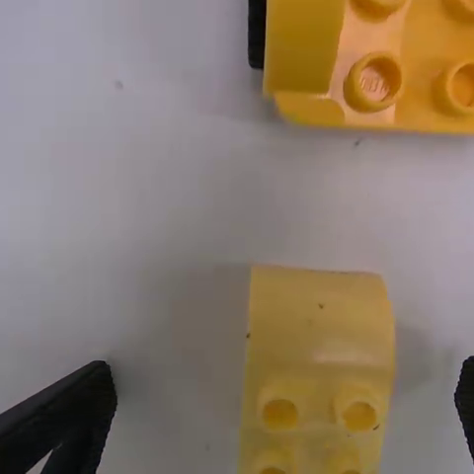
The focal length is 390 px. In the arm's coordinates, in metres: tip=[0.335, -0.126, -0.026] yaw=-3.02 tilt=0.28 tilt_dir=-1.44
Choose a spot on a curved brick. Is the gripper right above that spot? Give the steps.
Curved brick: pixel (322, 316)
Going straight down, the gripper lands at: (286, 380)
Gap right in the image ≈ 0.008 m
Gap up in the image ≈ 0.021 m
Image right, in the arm's axes = (cos(yaw), sin(yaw)) = (cos(-3.02), sin(-3.02)) = (-0.993, -0.121)
Image up, in the arm's axes = (-sin(yaw), cos(yaw)) = (0.121, -0.993)
Move = gap right × image right + gap up × image up = 0.008 × (-0.993, -0.121) + 0.021 × (0.121, -0.993) = (-0.005, -0.022) m
New position = tip + move = (0.335, -0.126) + (-0.005, -0.022) = (0.330, -0.148) m
Length of the move = √((-0.005)² + (-0.022)²) = 0.023 m
Lined up (within 0.02 m)? 0.023 ≥ 0.02, so no
